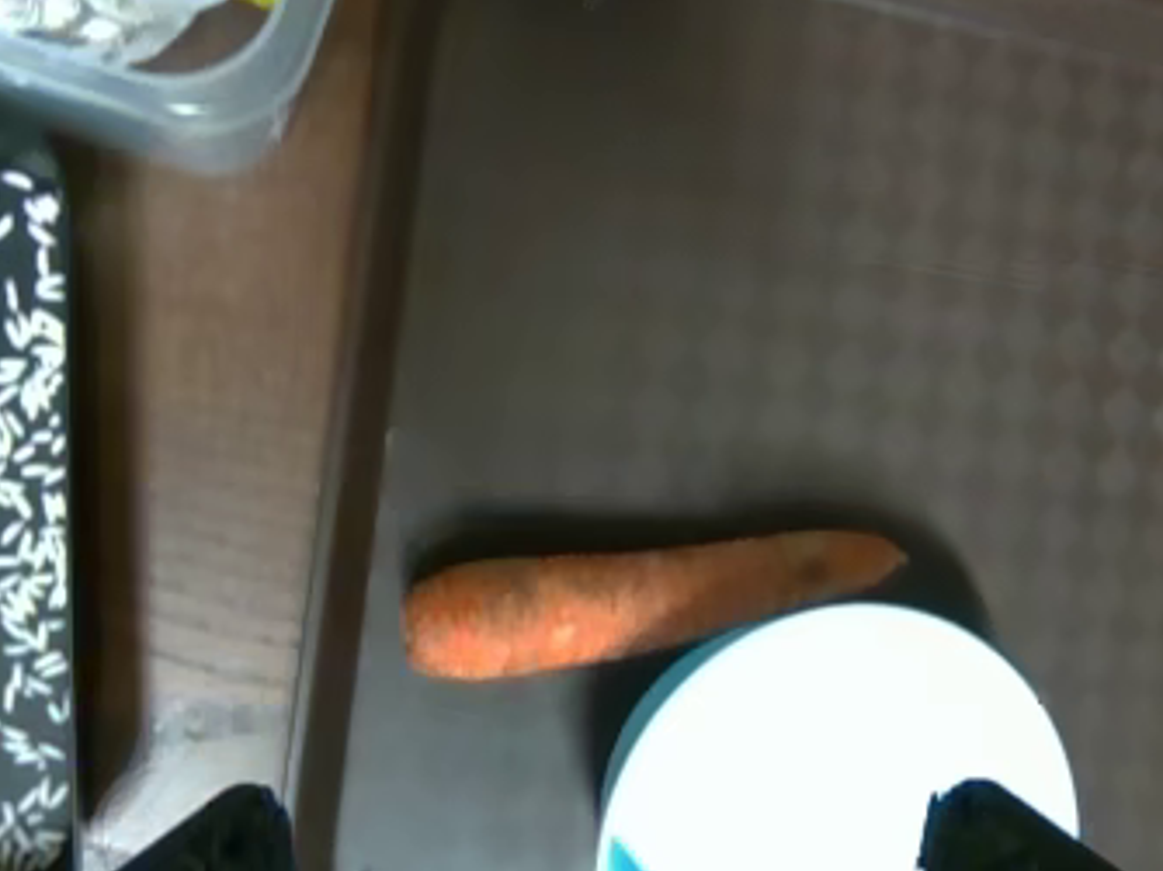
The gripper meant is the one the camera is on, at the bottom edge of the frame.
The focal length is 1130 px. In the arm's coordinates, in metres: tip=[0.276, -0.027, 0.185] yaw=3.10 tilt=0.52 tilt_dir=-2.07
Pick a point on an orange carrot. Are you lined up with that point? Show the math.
Orange carrot: pixel (512, 615)
Spot straight below the gripper: (412, 589)
Offset right in the picture ≈ 0.022 m
Offset up in the picture ≈ -0.005 m
Picture right, in the arm's axes = (cos(yaw), sin(yaw)) = (cos(3.10), sin(3.10)) = (-0.999, 0.042)
Picture up, in the arm's axes = (-sin(yaw), cos(yaw)) = (-0.042, -0.999)
Move = offset right × picture right + offset up × picture up = 0.022 × (-0.999, 0.042) + (-0.005) × (-0.042, -0.999) = (-0.022, 0.006) m
New position = tip + move = (0.276, -0.027) + (-0.022, 0.006) = (0.254, -0.021) m
Length of the move = √((-0.022)² + 0.006²) = 0.023 m
Lined up (within 0.02 m)? 0.023 ≥ 0.02, so no
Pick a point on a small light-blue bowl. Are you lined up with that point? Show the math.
Small light-blue bowl: pixel (827, 716)
Spot straight below the gripper: (412, 589)
Offset right in the picture ≈ 0.114 m
Offset up in the picture ≈ -0.038 m
Picture right, in the arm's axes = (cos(yaw), sin(yaw)) = (cos(3.10), sin(3.10)) = (-0.999, 0.042)
Picture up, in the arm's axes = (-sin(yaw), cos(yaw)) = (-0.042, -0.999)
Move = offset right × picture right + offset up × picture up = 0.114 × (-0.999, 0.042) + (-0.038) × (-0.042, -0.999) = (-0.112, 0.043) m
New position = tip + move = (0.276, -0.027) + (-0.112, 0.043) = (0.164, 0.016) m
Length of the move = √((-0.112)² + 0.043²) = 0.120 m
Lined up (within 0.02 m)? 0.120 ≥ 0.02, so no
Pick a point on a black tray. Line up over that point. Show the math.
Black tray: pixel (890, 230)
Spot straight below the gripper: (412, 589)
Offset right in the picture ≈ 0.131 m
Offset up in the picture ≈ 0.096 m
Picture right, in the arm's axes = (cos(yaw), sin(yaw)) = (cos(3.10), sin(3.10)) = (-0.999, 0.042)
Picture up, in the arm's axes = (-sin(yaw), cos(yaw)) = (-0.042, -0.999)
Move = offset right × picture right + offset up × picture up = 0.131 × (-0.999, 0.042) + 0.096 × (-0.042, -0.999) = (-0.135, -0.090) m
New position = tip + move = (0.276, -0.027) + (-0.135, -0.090) = (0.141, -0.117) m
Length of the move = √((-0.135)² + (-0.090)²) = 0.162 m
Lined up before moving (within 0.02 m)? 0.162 ≥ 0.02, so no
